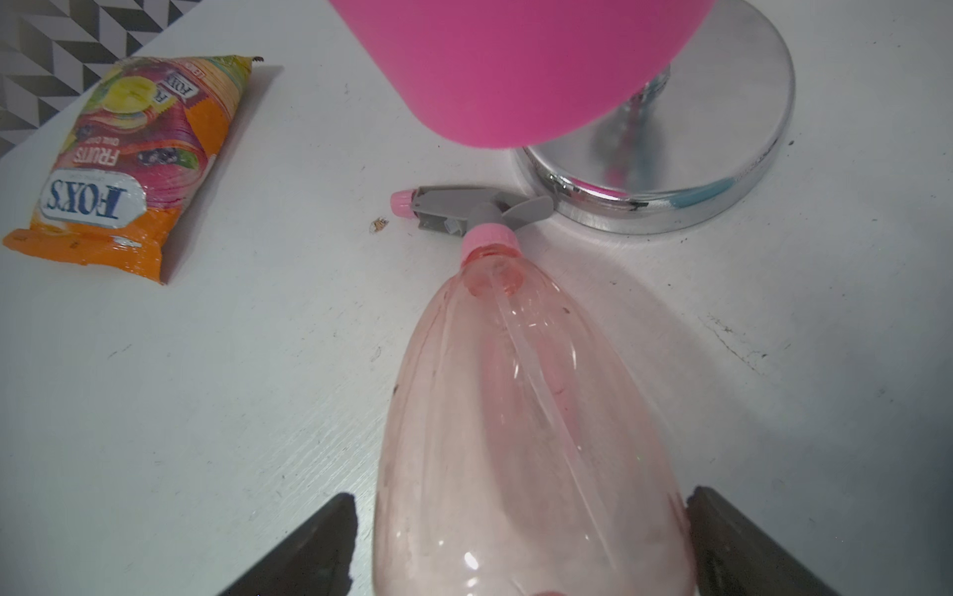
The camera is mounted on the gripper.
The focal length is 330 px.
required lateral move for the colourful snack packet:
left
up-down alignment to the colourful snack packet, tool frame:
up 89 mm
gripper advance to level with the colourful snack packet:
175 mm
